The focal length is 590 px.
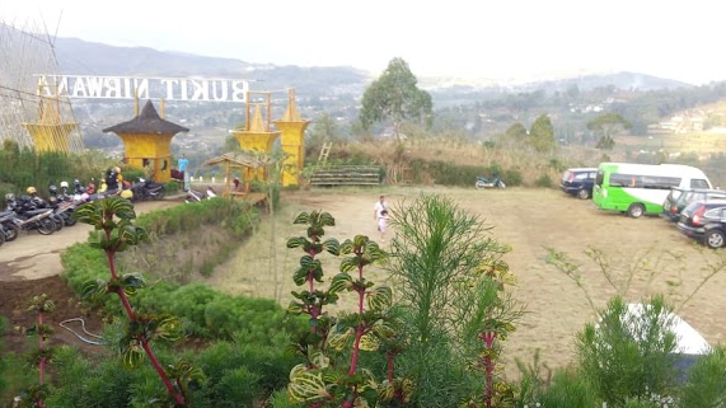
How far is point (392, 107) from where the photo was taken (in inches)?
1450

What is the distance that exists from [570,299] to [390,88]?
28.2 m

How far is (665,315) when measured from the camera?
87.3 inches

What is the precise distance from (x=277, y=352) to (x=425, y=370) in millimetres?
2090

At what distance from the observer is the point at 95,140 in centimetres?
6050

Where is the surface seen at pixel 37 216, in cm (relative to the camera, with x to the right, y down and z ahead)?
(-630, 25, 1150)

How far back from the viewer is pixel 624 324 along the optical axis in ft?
7.31

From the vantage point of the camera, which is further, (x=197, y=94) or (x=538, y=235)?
(x=197, y=94)

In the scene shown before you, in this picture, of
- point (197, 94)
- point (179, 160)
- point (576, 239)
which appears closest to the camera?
point (576, 239)

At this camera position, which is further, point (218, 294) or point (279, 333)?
point (218, 294)

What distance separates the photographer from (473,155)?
2612 cm

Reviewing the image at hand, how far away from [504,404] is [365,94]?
35363mm

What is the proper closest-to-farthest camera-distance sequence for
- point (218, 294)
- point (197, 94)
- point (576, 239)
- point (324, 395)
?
point (324, 395)
point (218, 294)
point (576, 239)
point (197, 94)

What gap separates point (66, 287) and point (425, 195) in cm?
718

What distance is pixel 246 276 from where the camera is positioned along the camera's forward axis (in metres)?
10.7

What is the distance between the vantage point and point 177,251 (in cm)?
1106

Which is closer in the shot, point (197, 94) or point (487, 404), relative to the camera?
point (487, 404)

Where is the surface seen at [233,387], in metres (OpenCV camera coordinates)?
(-0.64, 0.90, 2.90)

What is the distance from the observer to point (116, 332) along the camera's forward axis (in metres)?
3.08

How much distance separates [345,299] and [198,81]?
2173cm

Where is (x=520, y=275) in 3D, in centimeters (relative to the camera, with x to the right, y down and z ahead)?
(298, 134, 1097)

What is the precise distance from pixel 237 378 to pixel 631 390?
181cm

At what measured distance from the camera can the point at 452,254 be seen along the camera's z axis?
1.72 m
